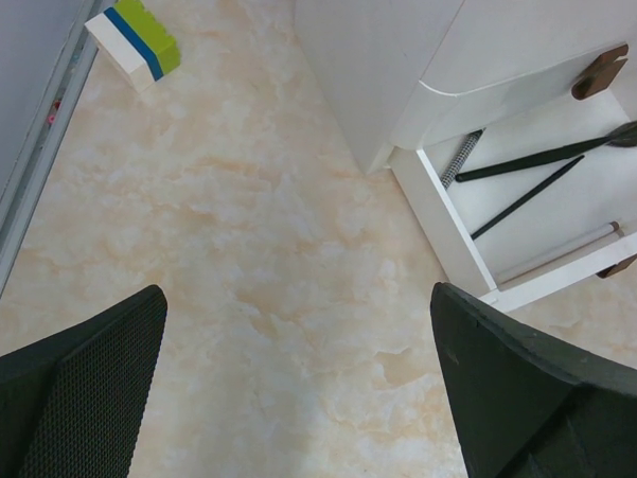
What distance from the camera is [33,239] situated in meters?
0.366

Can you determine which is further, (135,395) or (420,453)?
(420,453)

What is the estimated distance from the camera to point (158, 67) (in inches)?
15.56

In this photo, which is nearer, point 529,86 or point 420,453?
point 529,86

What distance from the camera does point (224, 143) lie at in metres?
0.401

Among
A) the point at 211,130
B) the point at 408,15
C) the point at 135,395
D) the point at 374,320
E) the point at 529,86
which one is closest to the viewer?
the point at 135,395

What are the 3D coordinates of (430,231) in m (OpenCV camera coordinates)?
(0.091, -0.006, 0.376)

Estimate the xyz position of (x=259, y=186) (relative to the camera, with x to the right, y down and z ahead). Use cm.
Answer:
(-5.2, -4.6, 39.5)

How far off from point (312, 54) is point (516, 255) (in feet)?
0.825

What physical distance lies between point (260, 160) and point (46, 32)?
247mm

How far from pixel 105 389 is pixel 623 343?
426 mm

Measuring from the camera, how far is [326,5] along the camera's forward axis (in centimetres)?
33.9

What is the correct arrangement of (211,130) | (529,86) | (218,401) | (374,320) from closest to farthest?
(529,86) < (218,401) < (374,320) < (211,130)

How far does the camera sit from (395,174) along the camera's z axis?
394mm

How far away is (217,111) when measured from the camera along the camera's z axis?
40.8 centimetres

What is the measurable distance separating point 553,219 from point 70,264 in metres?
0.411

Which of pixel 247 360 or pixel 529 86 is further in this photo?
pixel 247 360

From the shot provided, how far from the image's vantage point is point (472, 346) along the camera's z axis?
115 millimetres

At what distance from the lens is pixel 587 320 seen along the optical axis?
1.298 feet

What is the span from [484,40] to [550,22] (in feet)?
0.106

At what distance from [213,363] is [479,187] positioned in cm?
26.9

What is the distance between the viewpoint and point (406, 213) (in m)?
0.402

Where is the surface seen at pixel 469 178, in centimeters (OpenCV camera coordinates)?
(12.9, -5.2, 39.8)
